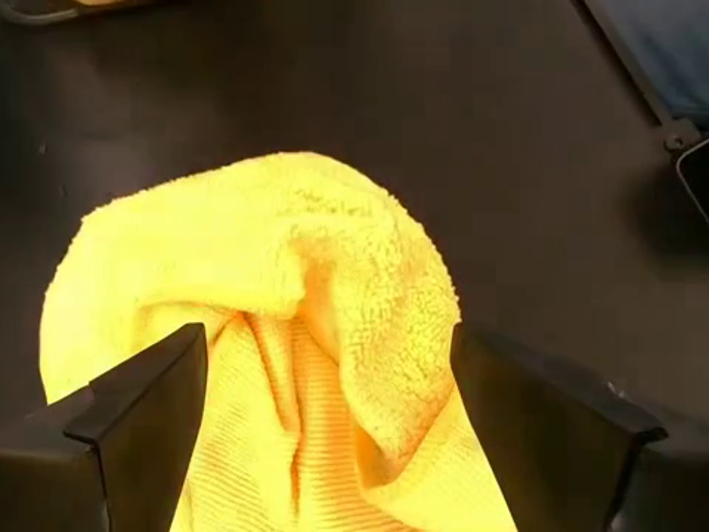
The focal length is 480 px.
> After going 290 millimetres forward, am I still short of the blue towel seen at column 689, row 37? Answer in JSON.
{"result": false}
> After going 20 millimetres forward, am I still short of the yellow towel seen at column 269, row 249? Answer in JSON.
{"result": true}
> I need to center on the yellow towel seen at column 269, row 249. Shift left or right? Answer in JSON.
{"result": "left"}
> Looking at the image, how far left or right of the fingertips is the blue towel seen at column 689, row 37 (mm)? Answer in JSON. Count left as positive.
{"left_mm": -175}
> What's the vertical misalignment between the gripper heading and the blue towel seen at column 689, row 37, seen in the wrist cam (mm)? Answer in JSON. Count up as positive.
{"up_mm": 82}
